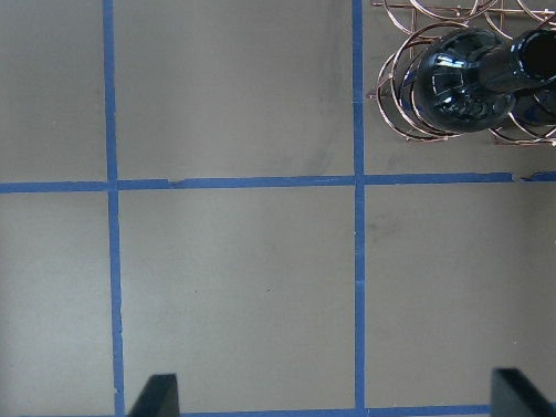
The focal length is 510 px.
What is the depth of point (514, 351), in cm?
52.2
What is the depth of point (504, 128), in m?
0.50
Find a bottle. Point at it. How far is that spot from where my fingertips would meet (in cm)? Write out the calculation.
Where the fingertips would meet: pixel (332, 382), depth ≈ 16.0 cm
Bottle: pixel (465, 80), depth ≈ 33.3 cm
Ahead = object depth - fingertip depth = 33.3 - 16.0 = 17.3 cm
Right of the fingertips ≈ 9.9 cm
Down from the fingertips ≈ -13.2 cm
Straight-line distance = √(ahead² + right² + down²) = √(17.3² + 9.9² + (-13.2)²) = 23.9 cm
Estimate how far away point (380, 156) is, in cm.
50.7
